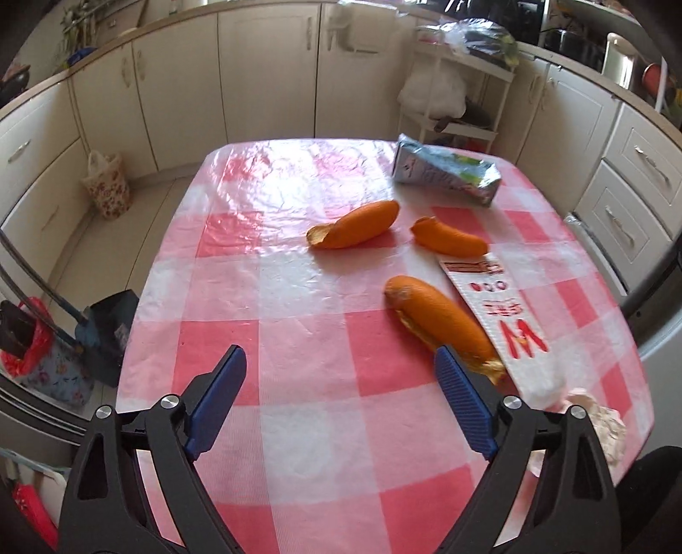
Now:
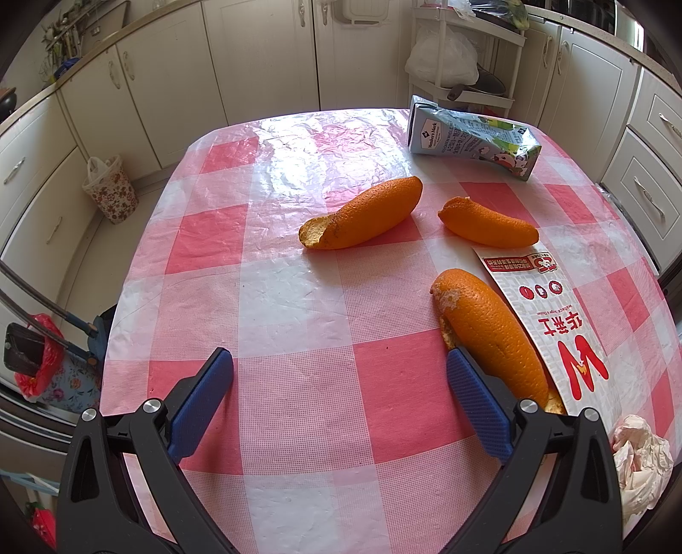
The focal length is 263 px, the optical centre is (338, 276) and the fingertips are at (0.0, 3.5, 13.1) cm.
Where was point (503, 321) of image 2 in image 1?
[451, 305]
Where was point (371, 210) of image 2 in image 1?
[359, 223]
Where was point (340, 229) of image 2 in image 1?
[337, 235]
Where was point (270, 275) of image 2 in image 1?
[283, 263]
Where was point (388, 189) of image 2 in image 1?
[373, 209]
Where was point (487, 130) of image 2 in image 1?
[458, 165]
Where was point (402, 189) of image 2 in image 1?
[383, 209]
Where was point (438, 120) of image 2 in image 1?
[417, 157]
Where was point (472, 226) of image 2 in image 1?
[434, 239]
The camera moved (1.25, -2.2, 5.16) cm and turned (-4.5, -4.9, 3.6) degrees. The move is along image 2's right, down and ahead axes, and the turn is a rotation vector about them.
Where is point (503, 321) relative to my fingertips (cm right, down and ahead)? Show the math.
Same point in image 1: (451, 305)
Lens distortion: too large to triangulate
Depth by eye ~ 9.6 cm
Right of the camera ~ 7.1 cm
Down from the camera ~ 2.0 cm
Offset = (right, down, depth) - fingertips = (7.1, 2.0, 9.6) - (0.0, 3.5, 13.1) = (7.1, -1.5, -3.5) cm
Would closing now pinch that exact spot? no
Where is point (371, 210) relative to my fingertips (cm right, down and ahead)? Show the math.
Same point in image 1: (359, 223)
Lens distortion: small
Without the rotation = (359, 223) rotated by (4.5, 4.9, -3.6) degrees = (378, 198)
Disparity in y = 198 - 210 = -12 px
Pixels from centre = 198 - 276 = -78 px
Depth = (focal length * move down - pixels from centre * move ahead) / disparity = (263 * (-2.2) - (-78) * 5.16) / (-12) = (-578.6 - (-402.48)) / (-12) = -176.12 / (-12) = 14.7 cm
Right of the camera = (x - centre x) * depth / focal length = (371 - 338) * 14.7 / 263 = 1.8 cm
Down from the camera = (y - centre y) * depth / focal length = (210 - 276) * 14.7 / 263 = -3.7 cm
Offset = (right, down, depth) - fingertips = (1.8, -3.7, 14.7) - (0.0, 3.5, 13.1) = (1.8, -7.2, 1.6) cm
Would closing now pinch that exact spot? no
